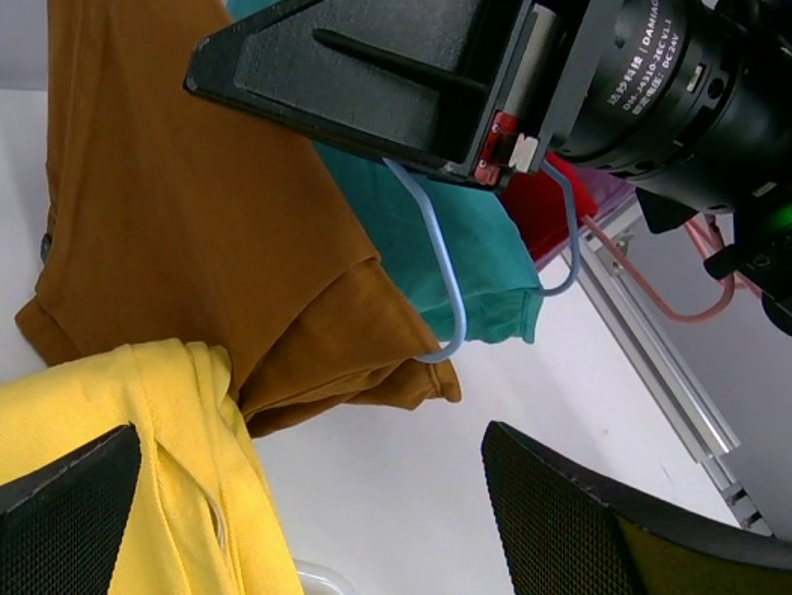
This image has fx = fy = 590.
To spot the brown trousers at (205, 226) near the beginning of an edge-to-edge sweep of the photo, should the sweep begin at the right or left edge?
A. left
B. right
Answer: A.
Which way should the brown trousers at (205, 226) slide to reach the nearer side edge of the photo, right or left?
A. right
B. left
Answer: B.
